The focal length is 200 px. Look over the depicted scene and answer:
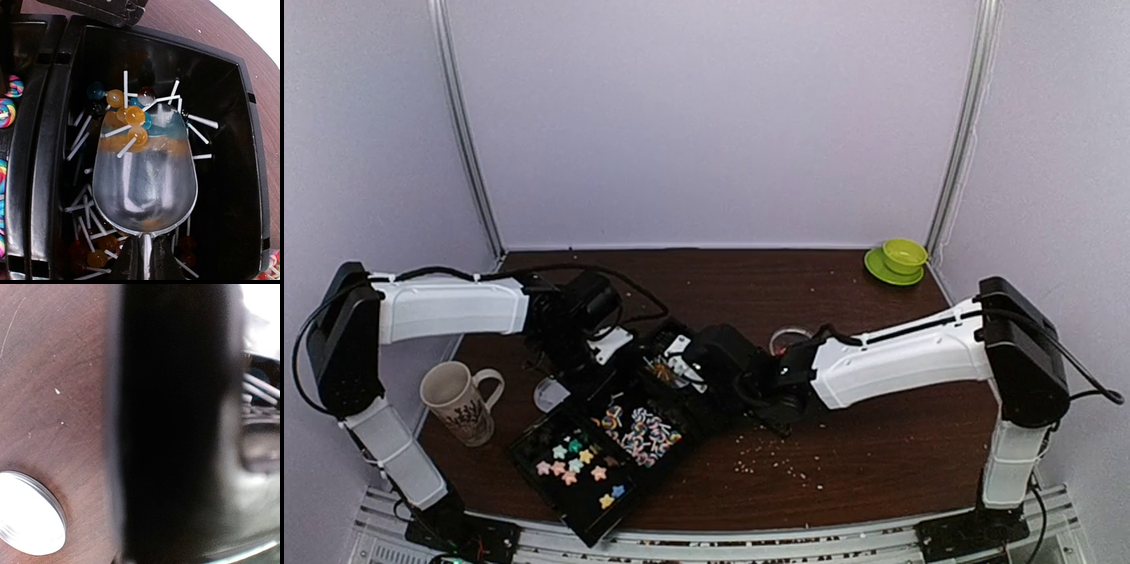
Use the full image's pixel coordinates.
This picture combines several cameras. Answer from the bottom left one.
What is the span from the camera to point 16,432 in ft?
0.419

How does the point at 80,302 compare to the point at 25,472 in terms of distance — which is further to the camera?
the point at 25,472

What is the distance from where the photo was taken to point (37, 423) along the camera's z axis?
0.417 feet

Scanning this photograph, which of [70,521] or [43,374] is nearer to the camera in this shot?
[43,374]

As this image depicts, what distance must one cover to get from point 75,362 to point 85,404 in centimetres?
2.9

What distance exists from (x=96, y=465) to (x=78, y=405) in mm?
44

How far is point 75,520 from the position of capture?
0.144m

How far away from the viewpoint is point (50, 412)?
0.126 metres

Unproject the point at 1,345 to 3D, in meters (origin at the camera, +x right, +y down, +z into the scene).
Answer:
(-0.104, -0.059, 0.114)

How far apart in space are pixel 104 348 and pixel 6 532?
18.8cm

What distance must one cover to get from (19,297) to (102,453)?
13.4 centimetres

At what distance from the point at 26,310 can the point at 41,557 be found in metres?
0.226

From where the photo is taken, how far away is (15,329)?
11.2 centimetres

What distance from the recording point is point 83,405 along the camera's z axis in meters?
0.125

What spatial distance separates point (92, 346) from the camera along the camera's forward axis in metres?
0.118

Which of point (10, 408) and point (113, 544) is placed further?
point (113, 544)

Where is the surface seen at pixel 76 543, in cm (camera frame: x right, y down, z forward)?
(-5.9, 10.8, 15.0)

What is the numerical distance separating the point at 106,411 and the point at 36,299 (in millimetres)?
99

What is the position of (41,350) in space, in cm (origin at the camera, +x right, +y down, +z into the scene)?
(-6.8, -5.0, 11.6)

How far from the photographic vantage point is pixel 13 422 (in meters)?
0.126

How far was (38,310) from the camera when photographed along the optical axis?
110 millimetres
